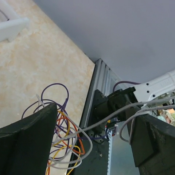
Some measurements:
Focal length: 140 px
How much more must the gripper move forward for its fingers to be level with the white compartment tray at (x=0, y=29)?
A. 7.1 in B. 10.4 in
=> A
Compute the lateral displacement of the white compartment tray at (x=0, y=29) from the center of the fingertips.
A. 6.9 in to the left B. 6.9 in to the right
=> A
